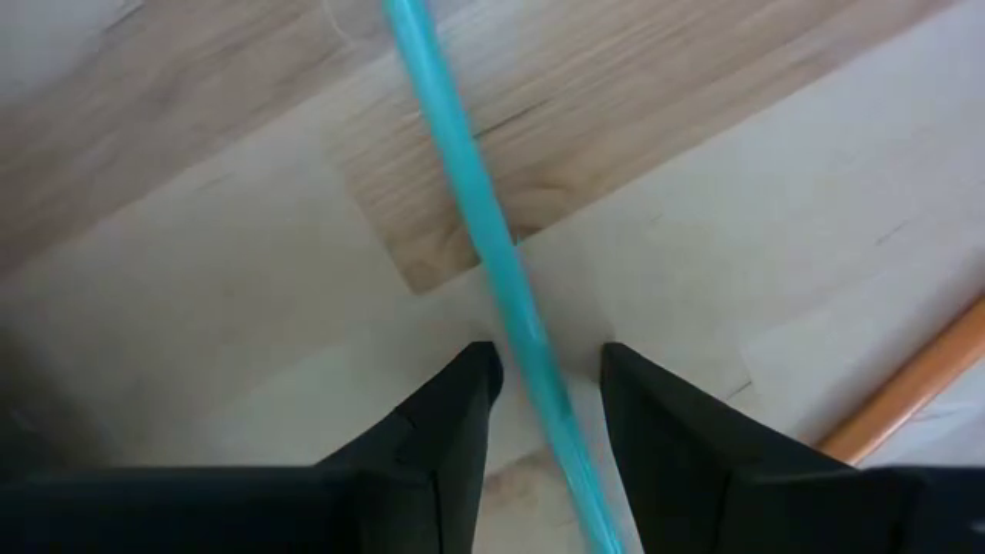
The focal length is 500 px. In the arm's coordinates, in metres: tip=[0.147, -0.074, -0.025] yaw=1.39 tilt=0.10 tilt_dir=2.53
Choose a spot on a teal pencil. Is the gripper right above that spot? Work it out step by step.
Teal pencil: pixel (500, 277)
Where the gripper would land: (543, 368)
Gap right in the image ≈ -0.009 m
Gap up in the image ≈ 0.023 m
Image right, in the arm's axes = (cos(yaw), sin(yaw)) = (cos(1.39), sin(1.39)) = (0.180, 0.984)
Image up, in the arm's axes = (-sin(yaw), cos(yaw)) = (-0.984, 0.180)
Move = gap right * image right + gap up * image up = -0.009 * (0.180, 0.984) + 0.023 * (-0.984, 0.180) = (-0.024, -0.005) m
Target = tip + move = (0.147, -0.074) + (-0.024, -0.005) = (0.123, -0.079) m
Length of the move = sqrt((-0.024)^2 + (-0.005)^2) = 0.025 m
Lined up (within 0.02 m)? 0.025 >= 0.02, so no
